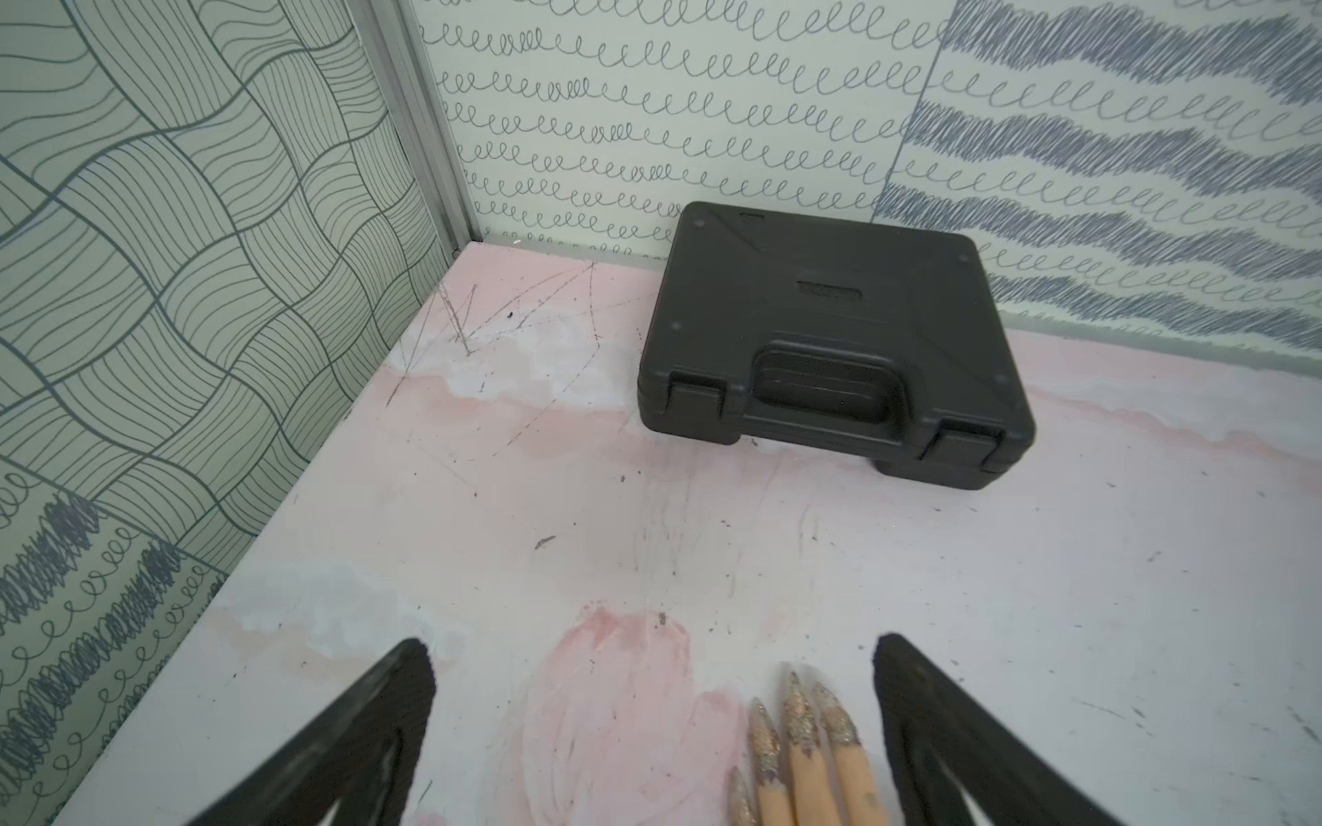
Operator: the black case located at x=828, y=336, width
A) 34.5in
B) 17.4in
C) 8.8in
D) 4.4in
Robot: C
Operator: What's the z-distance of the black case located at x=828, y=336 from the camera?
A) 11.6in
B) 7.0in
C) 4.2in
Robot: A
